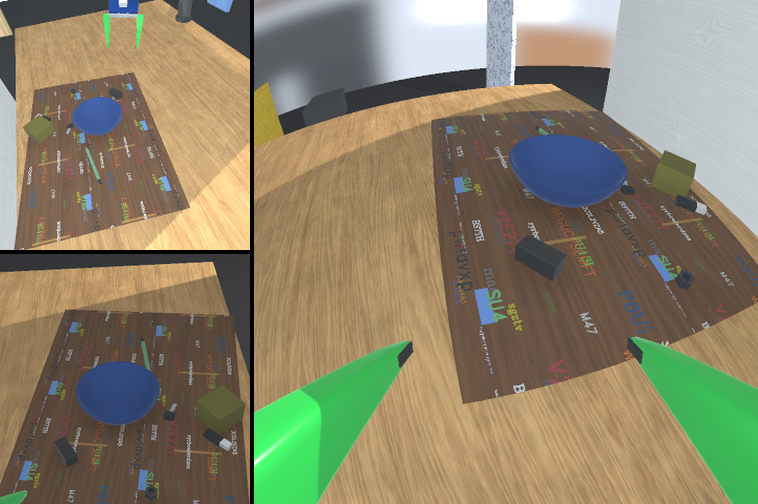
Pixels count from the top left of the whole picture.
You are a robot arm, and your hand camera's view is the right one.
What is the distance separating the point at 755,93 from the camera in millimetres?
419

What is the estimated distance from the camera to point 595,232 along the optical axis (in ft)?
1.135

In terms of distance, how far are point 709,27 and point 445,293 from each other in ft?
2.702

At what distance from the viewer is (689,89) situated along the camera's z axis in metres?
0.593

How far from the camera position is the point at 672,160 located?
40.2 cm

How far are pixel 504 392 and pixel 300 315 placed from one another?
0.225 metres

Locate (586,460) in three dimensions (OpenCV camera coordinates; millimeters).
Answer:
(59, 157, 178)

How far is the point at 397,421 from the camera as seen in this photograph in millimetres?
197

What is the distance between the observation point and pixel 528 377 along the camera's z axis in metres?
0.227

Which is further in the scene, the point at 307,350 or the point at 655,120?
the point at 655,120

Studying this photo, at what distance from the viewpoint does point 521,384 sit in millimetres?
223

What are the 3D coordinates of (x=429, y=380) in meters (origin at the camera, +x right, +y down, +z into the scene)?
(-0.064, 0.106, 0.223)

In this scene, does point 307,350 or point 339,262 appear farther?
point 339,262

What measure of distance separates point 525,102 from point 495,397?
668mm

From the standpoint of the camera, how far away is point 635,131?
84.7cm

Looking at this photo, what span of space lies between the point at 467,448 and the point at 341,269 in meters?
0.234
